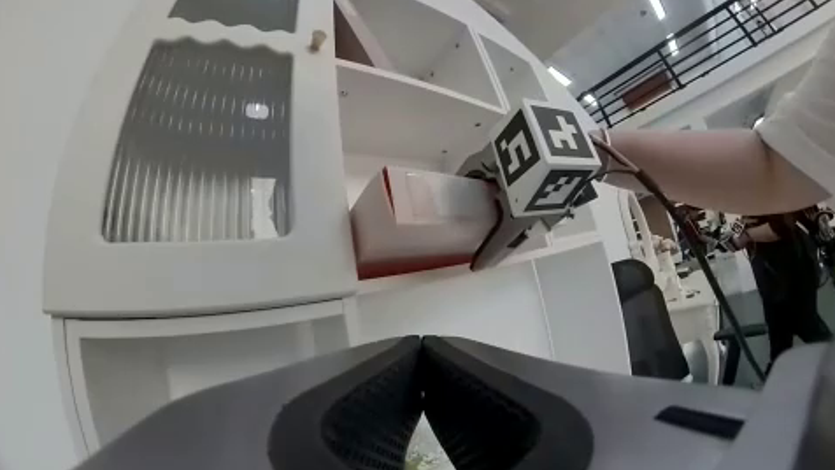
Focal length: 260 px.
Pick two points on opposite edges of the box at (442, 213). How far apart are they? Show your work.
Actual size ≈ 15.7 cm
Edges: (351, 226), (497, 206)
Size in pixels = √((497 - 351)² + (226 - 206)²) = 147 px
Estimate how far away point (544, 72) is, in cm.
160.0
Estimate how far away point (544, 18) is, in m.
4.159
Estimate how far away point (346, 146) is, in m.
0.525
